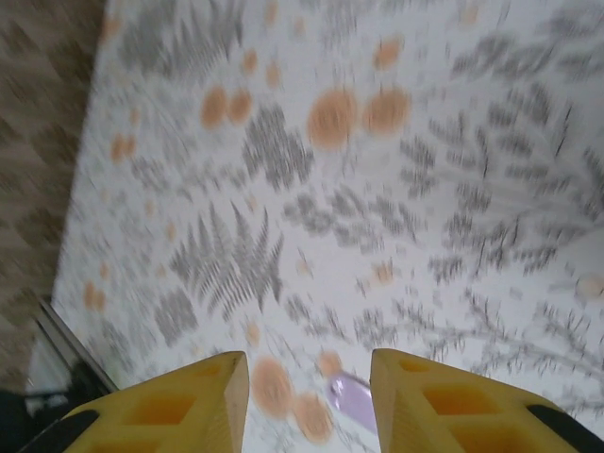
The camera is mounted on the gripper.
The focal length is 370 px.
Operator: Along the viewing direction, how far away is the surface at (121, 225)? Roughly is fine.
Robot: 18 in
Operator: From this vantage point, how far off is the surface at (252, 204)? Roughly is fine.
Robot: 12 in
Operator: Compute the depth of the surface at (261, 354) in camera coordinates. Roughly is fine.
Robot: 11 in
Operator: How much greater is the camera distance to the surface at (36, 117) than to the surface at (527, 26)? Roughly is fine.
Robot: 16 in
